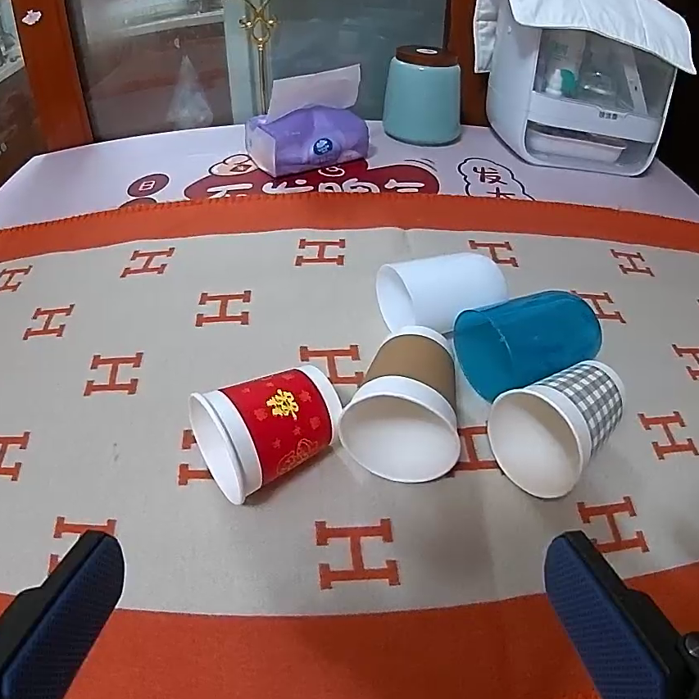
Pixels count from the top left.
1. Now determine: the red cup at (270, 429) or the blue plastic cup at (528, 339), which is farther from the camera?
the blue plastic cup
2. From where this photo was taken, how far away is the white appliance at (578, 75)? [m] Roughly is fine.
0.52 m
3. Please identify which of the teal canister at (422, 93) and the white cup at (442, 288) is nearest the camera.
the white cup
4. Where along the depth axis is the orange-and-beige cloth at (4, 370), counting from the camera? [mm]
380 mm
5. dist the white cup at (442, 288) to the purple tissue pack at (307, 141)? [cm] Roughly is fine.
33 cm
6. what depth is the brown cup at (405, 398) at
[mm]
272 mm
